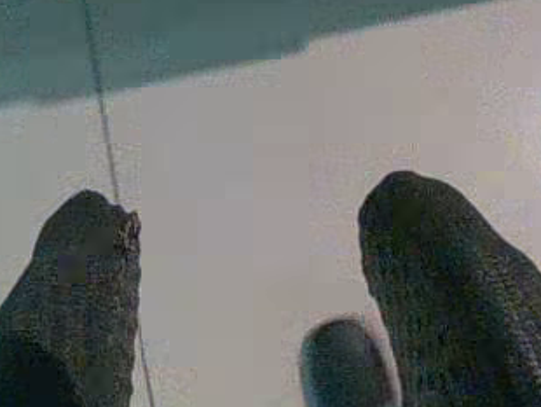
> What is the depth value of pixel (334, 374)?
0.634 m.
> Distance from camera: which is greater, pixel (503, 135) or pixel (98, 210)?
Pixel (503, 135).
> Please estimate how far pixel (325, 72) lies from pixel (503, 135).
0.178 m.
